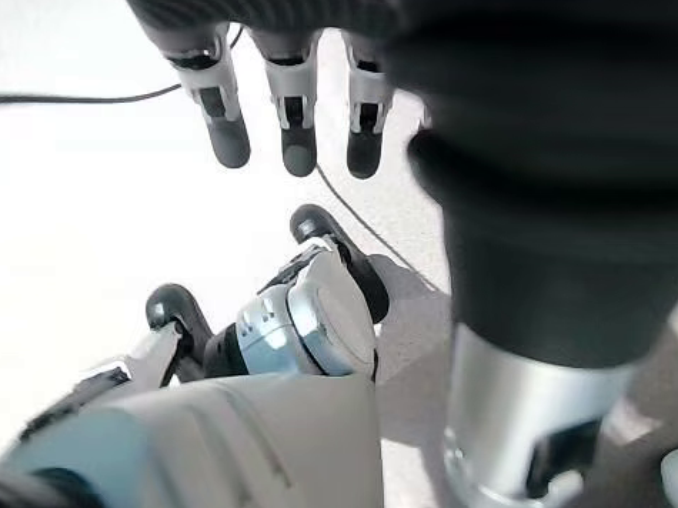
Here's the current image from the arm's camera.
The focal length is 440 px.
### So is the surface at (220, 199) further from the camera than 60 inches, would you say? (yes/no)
No.

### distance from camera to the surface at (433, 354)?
It's about 24.3 inches away.

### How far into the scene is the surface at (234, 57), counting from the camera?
The surface at (234, 57) sits about 23.5 inches away.

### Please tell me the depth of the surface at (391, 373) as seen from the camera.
I'd say 24.6 inches.

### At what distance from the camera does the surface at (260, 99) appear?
Its depth is about 23.6 inches.

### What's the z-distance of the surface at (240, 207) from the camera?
23.9 inches.

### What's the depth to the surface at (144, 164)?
Depth: 23.9 inches.

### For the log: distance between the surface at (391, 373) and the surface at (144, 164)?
My estimate is 18.0 inches.

